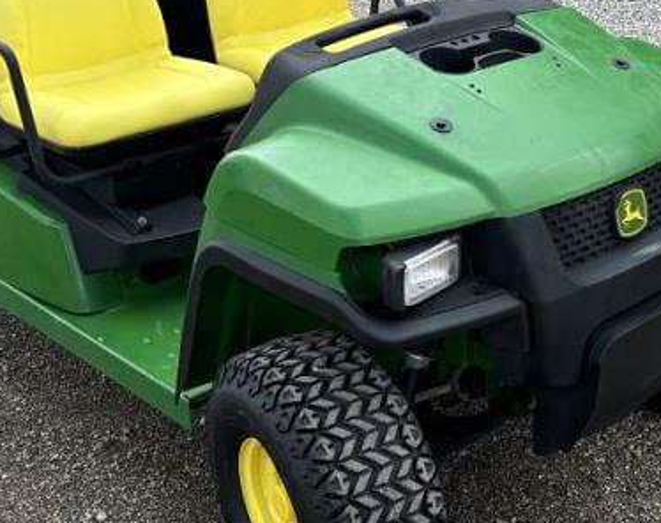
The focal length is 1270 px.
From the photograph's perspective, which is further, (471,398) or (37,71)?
(37,71)

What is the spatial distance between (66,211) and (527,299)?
1.43m

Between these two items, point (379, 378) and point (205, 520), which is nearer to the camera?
point (379, 378)

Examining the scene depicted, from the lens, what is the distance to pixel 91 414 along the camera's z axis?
3451mm

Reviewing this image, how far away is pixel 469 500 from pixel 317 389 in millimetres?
818

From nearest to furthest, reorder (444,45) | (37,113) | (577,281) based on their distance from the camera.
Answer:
(577,281) < (444,45) < (37,113)

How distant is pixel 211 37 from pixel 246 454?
1.68 meters

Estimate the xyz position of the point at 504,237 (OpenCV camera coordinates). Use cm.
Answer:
(31, -4, 224)

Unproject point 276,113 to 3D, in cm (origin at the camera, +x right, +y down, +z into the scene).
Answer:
(-11, -30, 258)

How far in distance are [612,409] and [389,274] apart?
55 cm

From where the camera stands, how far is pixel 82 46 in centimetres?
344

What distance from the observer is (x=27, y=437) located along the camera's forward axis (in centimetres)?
336

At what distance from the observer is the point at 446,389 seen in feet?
8.91

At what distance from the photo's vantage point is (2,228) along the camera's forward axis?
3376 millimetres

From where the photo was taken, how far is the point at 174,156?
10.9 feet

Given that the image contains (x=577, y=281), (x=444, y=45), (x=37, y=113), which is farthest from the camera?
(x=37, y=113)

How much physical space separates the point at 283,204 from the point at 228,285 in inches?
15.2

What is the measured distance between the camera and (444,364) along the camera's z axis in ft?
8.70

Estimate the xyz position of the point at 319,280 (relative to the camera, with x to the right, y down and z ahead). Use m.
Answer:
(-0.02, 0.03, 2.28)

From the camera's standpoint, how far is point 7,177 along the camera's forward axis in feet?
11.2

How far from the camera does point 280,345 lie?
8.20 ft

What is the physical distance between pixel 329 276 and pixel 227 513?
0.70m
